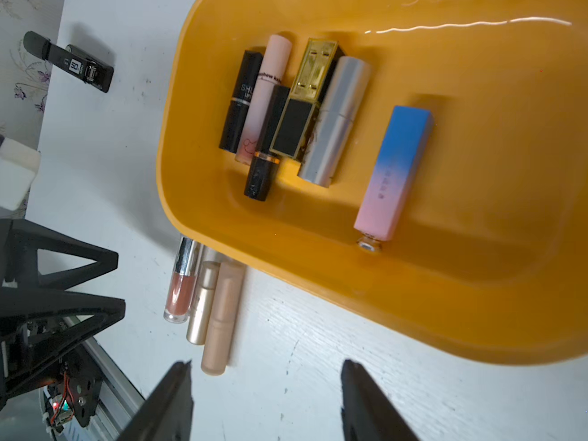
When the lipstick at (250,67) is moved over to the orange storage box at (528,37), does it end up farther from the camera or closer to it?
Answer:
closer
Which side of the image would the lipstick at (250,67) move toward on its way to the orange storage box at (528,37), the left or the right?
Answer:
right
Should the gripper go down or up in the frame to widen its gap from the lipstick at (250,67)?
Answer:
down
